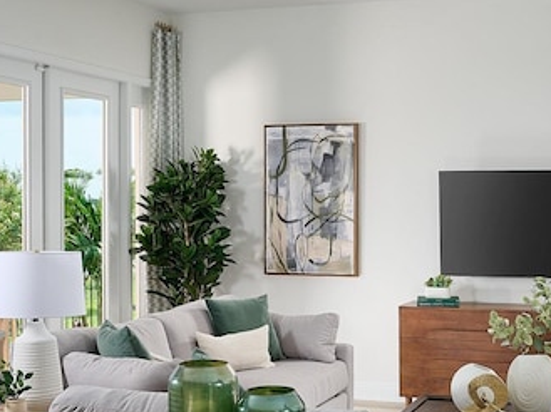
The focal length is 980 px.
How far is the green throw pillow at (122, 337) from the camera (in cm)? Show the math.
Edge pixels: (97, 349), (146, 349)
Actual size ≈ 21.1 cm
Size in the image = 146 - 97 = 49 px
Depth = focal length * actual size / size in the image = 980 * 21.1 / 49 = 422.0 cm
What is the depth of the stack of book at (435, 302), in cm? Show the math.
Edge pixels: (416, 301), (460, 302)
Actual size ≈ 29.5 cm
Size in the image = sqrt((460 - 416)^2 + (302 - 301)^2) = 44 px
Depth = focal length * actual size / size in the image = 980 * 29.5 / 44 = 657.0 cm
